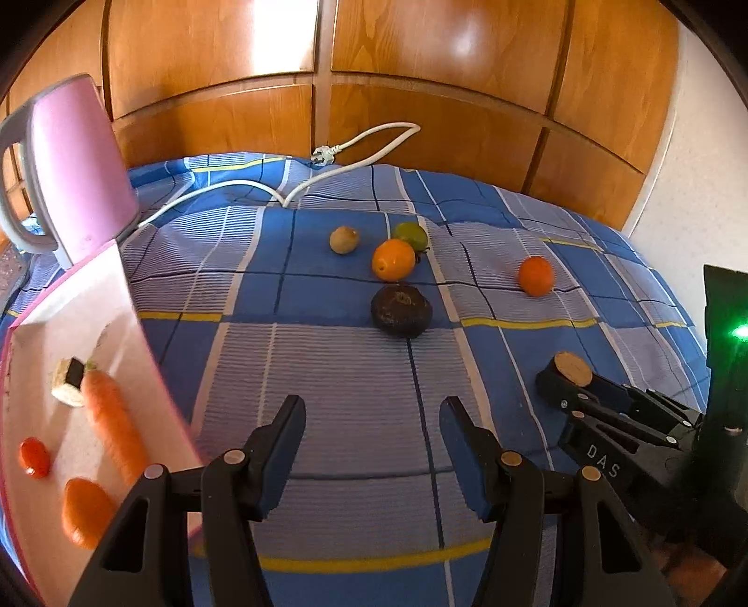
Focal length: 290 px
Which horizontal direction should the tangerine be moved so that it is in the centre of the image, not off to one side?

Left.

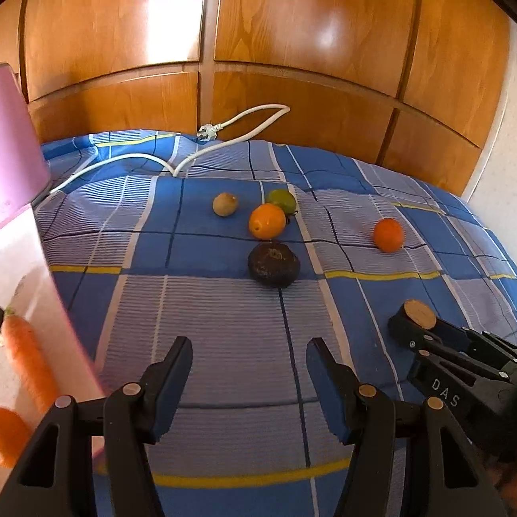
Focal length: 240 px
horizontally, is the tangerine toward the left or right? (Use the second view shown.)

Right.

